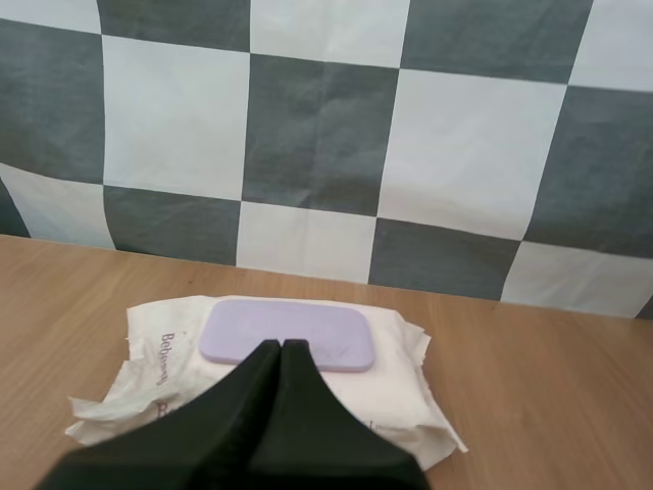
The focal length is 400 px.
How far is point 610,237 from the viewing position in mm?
403

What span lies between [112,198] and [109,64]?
0.471ft

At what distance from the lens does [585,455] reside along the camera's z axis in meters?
0.285

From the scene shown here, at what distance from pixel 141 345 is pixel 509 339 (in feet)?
1.113

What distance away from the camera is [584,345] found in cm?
40.0

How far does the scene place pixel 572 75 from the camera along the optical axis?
362mm

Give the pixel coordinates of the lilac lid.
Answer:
(287,333)

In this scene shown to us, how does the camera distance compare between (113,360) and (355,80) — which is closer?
(113,360)

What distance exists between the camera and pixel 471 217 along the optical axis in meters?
0.423

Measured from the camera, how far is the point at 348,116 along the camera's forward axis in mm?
416

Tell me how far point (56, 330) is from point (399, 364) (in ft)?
0.978

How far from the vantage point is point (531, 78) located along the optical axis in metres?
0.369

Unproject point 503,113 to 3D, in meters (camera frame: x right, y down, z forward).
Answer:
(0.170, -0.132, 0.384)

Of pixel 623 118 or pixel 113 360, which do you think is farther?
pixel 623 118

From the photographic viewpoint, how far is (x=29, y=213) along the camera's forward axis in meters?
0.478

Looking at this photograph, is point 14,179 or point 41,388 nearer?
point 41,388

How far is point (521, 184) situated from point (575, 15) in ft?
0.499

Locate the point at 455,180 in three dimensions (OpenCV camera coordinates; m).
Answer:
(0.132, -0.072, 0.412)
